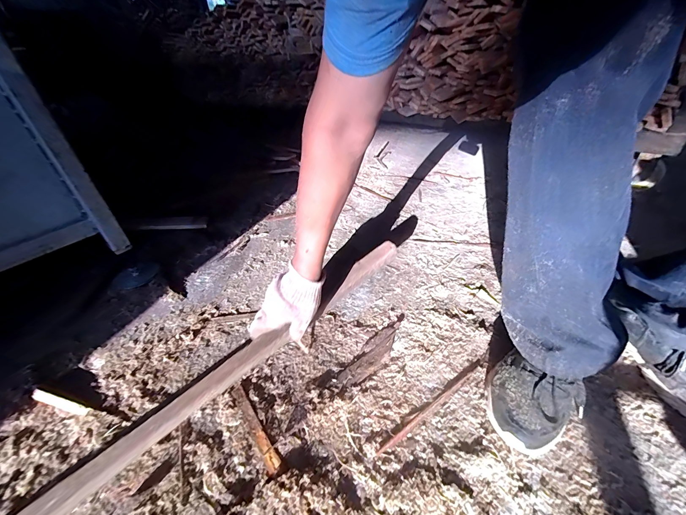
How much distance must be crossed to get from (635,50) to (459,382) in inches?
18.01

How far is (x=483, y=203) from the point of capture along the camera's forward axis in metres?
1.01

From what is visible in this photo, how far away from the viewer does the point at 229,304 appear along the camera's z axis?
675mm

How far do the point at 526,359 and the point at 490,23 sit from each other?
111.1 centimetres

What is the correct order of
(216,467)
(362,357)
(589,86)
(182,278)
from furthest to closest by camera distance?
(182,278), (362,357), (216,467), (589,86)

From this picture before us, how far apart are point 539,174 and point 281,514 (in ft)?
1.61

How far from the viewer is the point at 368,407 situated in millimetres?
462

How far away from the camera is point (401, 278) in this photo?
0.71 m

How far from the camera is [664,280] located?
0.40m

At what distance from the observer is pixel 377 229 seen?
0.91 m

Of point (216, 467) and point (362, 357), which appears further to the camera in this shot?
point (362, 357)

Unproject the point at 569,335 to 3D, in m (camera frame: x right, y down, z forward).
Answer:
(0.304, 0.105, 0.391)

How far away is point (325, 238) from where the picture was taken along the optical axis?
426mm

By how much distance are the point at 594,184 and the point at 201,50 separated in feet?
8.31

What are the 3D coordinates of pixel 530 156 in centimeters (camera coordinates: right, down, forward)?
(19.2, -10.3, 29.8)

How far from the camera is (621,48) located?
241mm

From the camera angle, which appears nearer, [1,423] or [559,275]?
[559,275]

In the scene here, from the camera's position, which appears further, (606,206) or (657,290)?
(657,290)

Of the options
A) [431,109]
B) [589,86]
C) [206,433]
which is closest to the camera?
[589,86]

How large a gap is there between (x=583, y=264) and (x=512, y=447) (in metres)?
0.26

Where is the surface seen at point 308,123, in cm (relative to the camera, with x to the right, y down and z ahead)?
(-3.8, -14.8, 32.3)

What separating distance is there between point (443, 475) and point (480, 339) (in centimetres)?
25.3

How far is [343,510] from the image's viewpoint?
1.178 feet
